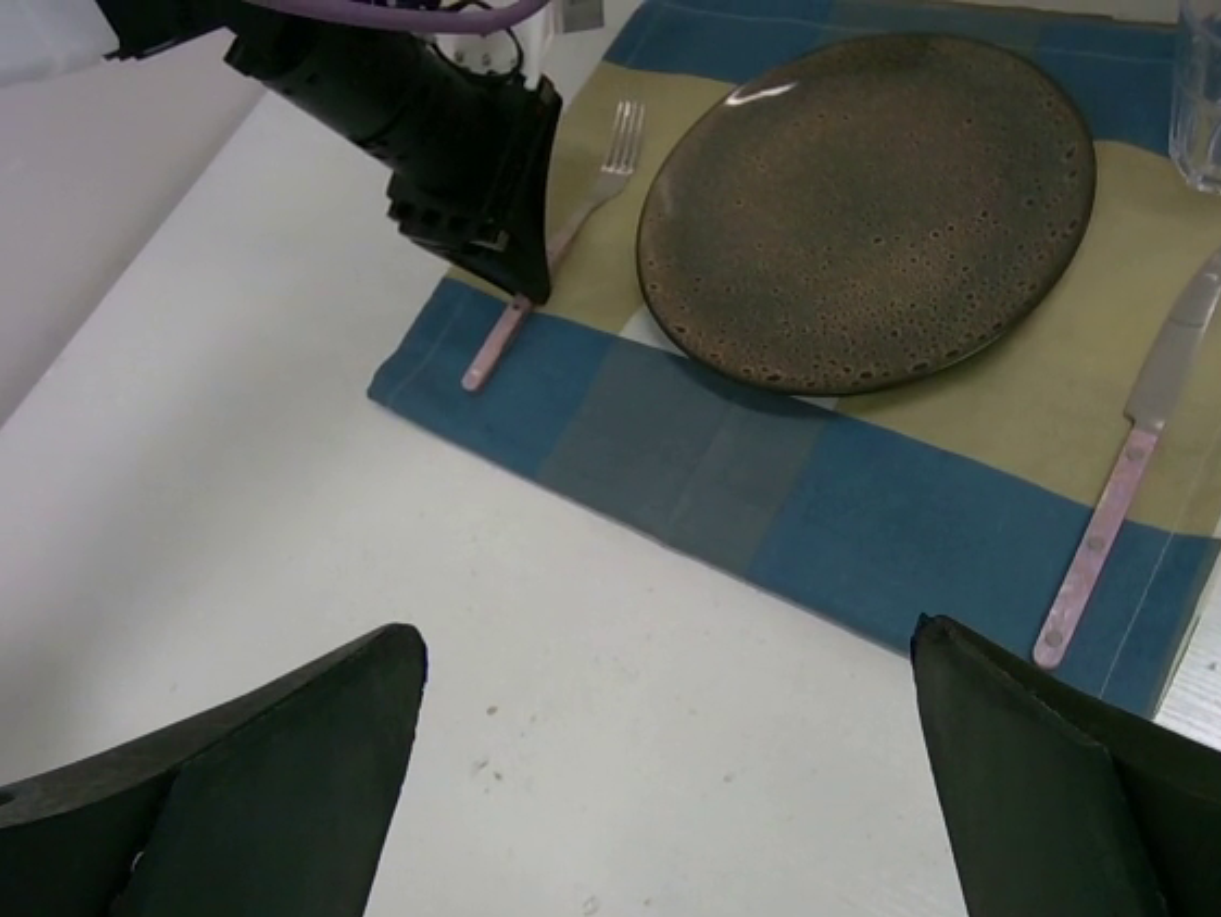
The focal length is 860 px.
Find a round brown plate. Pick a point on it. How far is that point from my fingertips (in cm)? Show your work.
Where the fingertips would meet: at (666, 639), depth ≈ 14.9 cm
Round brown plate: at (878, 201), depth ≈ 46.6 cm
Forward = object depth - fingertip depth = 46.6 - 14.9 = 31.7 cm
Right of the fingertips ≈ 10.4 cm
Down from the fingertips ≈ -19.7 cm
Total distance = √(forward² + right² + down²) = √(31.7² + 10.4² + (-19.7)²) = 38.7 cm
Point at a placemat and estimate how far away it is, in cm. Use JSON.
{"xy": [937, 498], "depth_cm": 39.6}
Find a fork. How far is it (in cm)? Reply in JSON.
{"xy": [622, 153], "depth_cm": 55.4}
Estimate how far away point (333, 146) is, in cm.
66.9
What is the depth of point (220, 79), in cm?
71.6
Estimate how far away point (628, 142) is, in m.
0.557
